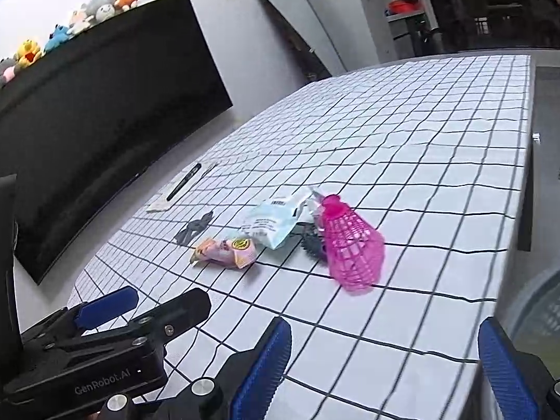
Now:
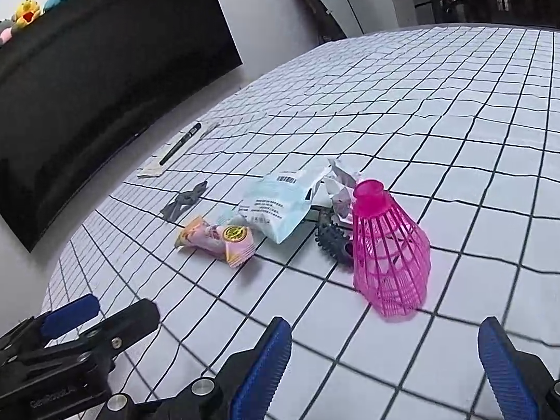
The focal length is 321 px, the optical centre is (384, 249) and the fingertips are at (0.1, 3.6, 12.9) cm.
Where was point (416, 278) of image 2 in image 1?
[370, 262]
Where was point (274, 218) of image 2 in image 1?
[270, 231]
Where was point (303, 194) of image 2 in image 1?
[291, 213]
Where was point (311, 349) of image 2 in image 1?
[297, 319]
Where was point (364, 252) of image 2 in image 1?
[332, 246]
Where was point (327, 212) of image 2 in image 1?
[310, 226]
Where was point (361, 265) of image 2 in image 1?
[331, 255]
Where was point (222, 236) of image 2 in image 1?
[231, 247]
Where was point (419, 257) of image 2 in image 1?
[372, 247]
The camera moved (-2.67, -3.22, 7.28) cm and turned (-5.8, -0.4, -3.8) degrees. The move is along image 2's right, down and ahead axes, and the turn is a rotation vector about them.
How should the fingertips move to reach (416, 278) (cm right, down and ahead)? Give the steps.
Same point in image 1: (370, 262)
Lens distortion: small
With the camera's turn undone = (370, 262) rotated by (5.8, 0.4, 3.8) degrees = (372, 229)
Disparity in y = 229 - 278 = -49 px
Pixels from centre = 229 - 249 = -20 px
Depth = (focal length * move down - pixels from centre * move ahead) / disparity = (321 * (-3.22) - (-20) * 7.28) / (-49) = (-1033.62 - (-145.6)) / (-49) = -888.02 / (-49) = 18.1 cm
Right of the camera = (x - centre x) * depth / focal length = (416 - 384) * 18.1 / 321 = 1.8 cm
Down from the camera = (y - centre y) * depth / focal length = (278 - 249) * 18.1 / 321 = 1.6 cm
Offset = (right, down, depth) - fingertips = (1.8, 1.6, 18.1) - (0.1, 3.6, 12.9) = (1.7, -2.0, 5.2) cm
Would closing now pinch that exact spot? no
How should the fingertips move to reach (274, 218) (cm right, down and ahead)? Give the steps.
Same point in image 1: (270, 231)
Lens distortion: small
With the camera's turn undone = (270, 231) rotated by (5.8, 0.4, 3.8) degrees = (274, 191)
Disparity in y = 191 - 218 = -27 px
Pixels from centre = 191 - 249 = -58 px
Depth = (focal length * move down - pixels from centre * move ahead) / disparity = (321 * (-3.22) - (-58) * 7.28) / (-27) = (-1033.62 - (-422.24)) / (-27) = -611.38 / (-27) = 22.6 cm
Right of the camera ≈ -8.1 cm
Down from the camera ≈ -2.3 cm
Offset = (right, down, depth) - fingertips = (-8.1, -2.3, 22.6) - (0.1, 3.6, 12.9) = (-8.2, -5.9, 9.7) cm
Would closing now pinch that exact spot? no
